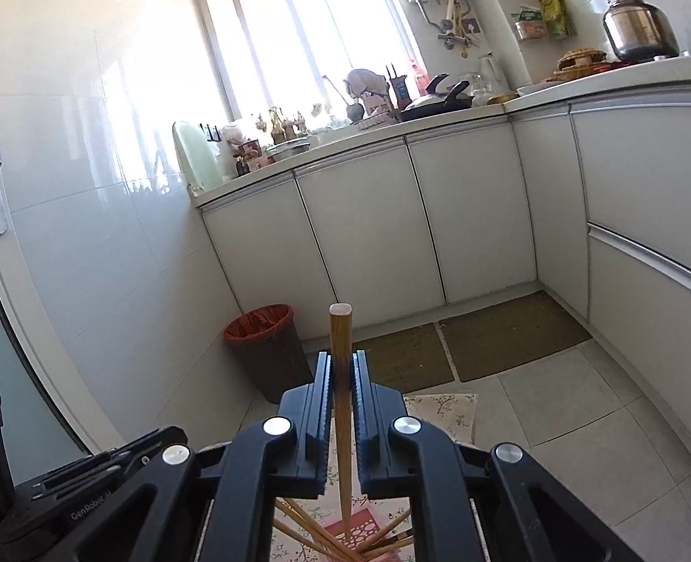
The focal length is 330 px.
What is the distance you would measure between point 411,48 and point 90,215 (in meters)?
1.600

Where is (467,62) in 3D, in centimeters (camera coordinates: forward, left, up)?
(128.8, -61.6, 109.4)

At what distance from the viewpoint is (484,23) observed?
1139 millimetres

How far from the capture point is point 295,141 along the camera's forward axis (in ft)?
4.853

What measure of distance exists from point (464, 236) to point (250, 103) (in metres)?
1.333

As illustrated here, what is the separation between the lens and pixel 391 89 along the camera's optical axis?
4.558ft

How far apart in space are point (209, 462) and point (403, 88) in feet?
5.484

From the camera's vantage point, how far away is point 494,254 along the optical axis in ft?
3.674

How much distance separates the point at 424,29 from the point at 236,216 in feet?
4.262

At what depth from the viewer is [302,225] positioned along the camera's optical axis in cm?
112.6

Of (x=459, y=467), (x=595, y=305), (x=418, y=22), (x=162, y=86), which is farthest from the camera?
(x=418, y=22)

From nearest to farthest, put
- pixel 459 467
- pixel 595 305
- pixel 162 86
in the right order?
pixel 459 467 → pixel 595 305 → pixel 162 86

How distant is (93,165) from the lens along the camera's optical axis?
0.622m

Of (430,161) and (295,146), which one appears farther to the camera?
(295,146)

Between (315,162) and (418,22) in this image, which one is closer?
(315,162)

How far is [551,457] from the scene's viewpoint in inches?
21.82

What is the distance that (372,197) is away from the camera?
1077mm

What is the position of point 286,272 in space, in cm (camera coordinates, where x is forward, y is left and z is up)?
(119.7, 21.7, 3.2)

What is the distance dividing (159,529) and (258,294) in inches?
48.65

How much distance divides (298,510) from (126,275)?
71.5 centimetres

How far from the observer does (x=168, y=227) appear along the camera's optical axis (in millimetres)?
919

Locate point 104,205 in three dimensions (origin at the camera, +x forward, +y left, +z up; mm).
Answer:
(656, 619, 194)

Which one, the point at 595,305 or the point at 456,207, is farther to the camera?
the point at 456,207
